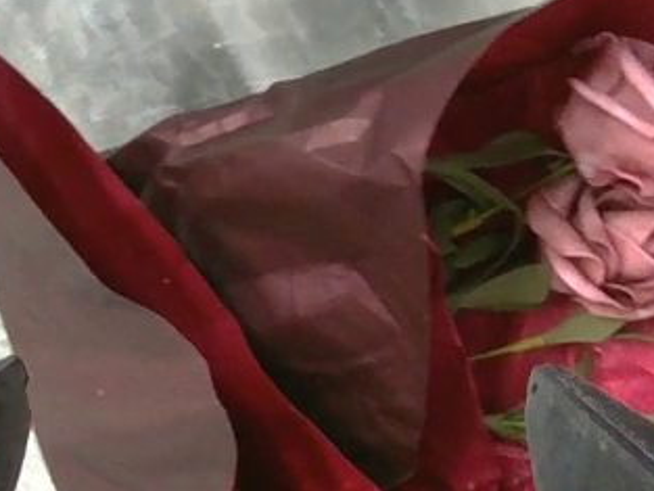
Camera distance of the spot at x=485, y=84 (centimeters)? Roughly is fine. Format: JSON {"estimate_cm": 26}
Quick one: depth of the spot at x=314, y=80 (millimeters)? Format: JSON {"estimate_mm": 272}
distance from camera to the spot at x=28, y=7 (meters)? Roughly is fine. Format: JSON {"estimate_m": 0.42}
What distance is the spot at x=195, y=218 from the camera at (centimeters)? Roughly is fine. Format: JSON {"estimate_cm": 29}
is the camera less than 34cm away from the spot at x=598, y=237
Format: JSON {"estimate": true}
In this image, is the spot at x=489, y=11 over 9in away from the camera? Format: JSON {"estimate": true}
